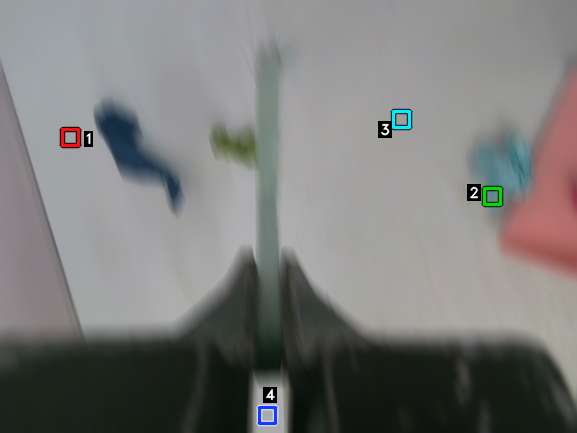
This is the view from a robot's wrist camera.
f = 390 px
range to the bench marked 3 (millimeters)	346
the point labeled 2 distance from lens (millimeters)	324
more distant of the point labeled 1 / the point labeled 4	point labeled 1
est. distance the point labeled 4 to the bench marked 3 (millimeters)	310
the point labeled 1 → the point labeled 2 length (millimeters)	492
